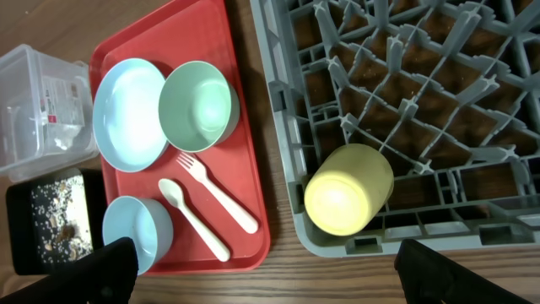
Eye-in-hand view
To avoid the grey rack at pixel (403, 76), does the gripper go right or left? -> left
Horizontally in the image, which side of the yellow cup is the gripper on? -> left
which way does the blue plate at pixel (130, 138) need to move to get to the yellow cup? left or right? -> right
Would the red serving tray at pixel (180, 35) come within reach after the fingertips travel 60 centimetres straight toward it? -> yes
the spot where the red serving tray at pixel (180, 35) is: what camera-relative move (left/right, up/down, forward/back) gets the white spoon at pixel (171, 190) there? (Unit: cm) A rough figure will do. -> 1 centimetre to the right, then 24 centimetres up, then 0 centimetres forward
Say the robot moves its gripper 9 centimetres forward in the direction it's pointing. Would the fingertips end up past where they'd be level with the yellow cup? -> no
